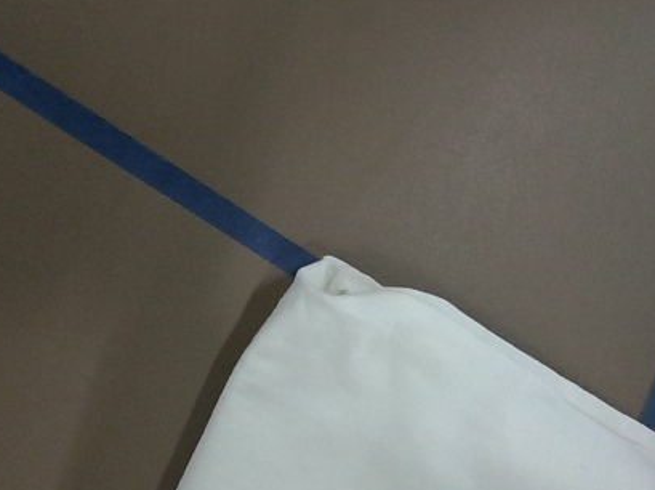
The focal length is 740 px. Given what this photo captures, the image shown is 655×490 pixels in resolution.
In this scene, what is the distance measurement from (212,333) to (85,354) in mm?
39

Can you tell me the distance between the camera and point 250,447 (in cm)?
22.4

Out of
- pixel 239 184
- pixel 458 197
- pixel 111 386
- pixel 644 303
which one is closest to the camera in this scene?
pixel 111 386

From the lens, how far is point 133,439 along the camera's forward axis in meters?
0.220

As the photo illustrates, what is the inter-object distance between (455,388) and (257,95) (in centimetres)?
11.6

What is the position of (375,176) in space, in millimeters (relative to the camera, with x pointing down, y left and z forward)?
(-23, -16, 257)

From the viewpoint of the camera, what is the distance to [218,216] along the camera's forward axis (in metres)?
0.236

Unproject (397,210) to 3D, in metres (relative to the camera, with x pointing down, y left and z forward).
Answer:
(-0.012, -0.024, 0.258)

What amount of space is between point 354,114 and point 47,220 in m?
0.107

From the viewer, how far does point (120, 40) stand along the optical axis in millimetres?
232

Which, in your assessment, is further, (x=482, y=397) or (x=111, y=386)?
(x=482, y=397)

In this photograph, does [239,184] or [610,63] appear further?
[610,63]

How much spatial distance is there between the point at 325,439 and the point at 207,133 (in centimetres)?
10.4

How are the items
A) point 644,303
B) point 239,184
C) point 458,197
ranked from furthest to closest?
point 644,303, point 458,197, point 239,184

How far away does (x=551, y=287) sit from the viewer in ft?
0.904

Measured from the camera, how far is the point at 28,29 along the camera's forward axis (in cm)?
22.2

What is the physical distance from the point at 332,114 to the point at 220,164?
0.043m

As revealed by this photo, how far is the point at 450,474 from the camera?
0.245 m

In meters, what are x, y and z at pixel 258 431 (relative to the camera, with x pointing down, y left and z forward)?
(0.057, 0.021, 0.226)

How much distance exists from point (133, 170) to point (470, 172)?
118mm

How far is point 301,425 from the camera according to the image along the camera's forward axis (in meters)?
0.230

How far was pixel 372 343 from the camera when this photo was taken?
0.779 feet

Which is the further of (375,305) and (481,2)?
(481,2)
